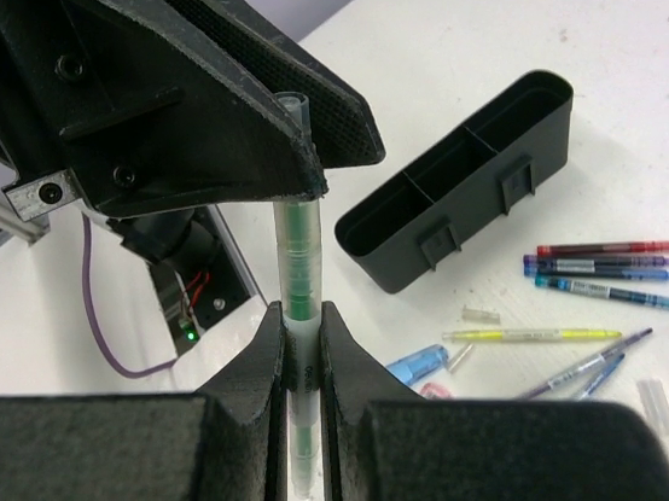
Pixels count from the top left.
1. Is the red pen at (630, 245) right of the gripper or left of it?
right
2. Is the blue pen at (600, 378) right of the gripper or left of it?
right
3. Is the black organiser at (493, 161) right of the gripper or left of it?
right
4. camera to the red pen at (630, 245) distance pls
41.2 cm
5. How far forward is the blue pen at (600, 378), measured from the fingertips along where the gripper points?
7.5 cm
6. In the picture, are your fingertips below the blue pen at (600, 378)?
no
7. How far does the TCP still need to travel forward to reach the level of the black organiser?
22.7 cm
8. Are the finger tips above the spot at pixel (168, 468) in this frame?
yes
